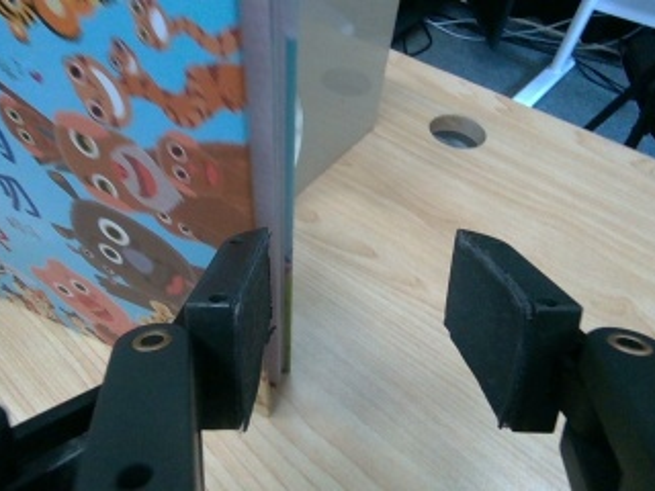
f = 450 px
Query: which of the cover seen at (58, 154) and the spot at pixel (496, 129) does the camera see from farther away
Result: spot at pixel (496, 129)
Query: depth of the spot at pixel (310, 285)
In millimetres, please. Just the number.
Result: 279
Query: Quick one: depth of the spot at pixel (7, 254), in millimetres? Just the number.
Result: 203
